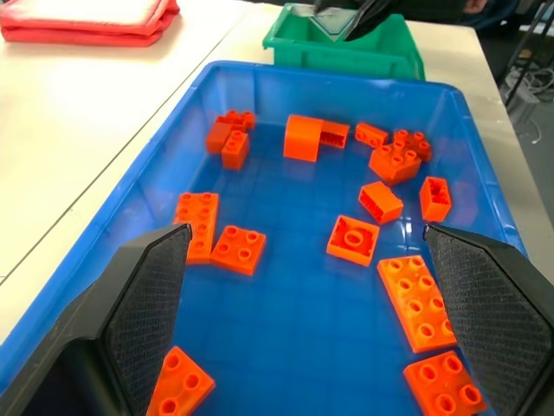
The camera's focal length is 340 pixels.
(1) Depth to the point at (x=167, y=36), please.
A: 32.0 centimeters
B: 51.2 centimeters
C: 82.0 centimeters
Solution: B
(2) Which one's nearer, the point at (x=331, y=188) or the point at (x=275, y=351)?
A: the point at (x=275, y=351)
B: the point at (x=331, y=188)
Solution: A
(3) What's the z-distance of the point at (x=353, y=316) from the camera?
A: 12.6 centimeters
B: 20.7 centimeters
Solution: B
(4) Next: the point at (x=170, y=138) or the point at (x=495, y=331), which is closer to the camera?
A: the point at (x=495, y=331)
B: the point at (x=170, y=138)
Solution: A
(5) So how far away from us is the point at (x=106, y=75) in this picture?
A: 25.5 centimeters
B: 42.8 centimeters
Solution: B
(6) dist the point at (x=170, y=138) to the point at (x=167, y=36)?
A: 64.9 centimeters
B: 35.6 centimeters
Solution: B
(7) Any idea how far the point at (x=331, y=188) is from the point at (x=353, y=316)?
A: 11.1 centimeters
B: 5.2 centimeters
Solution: A
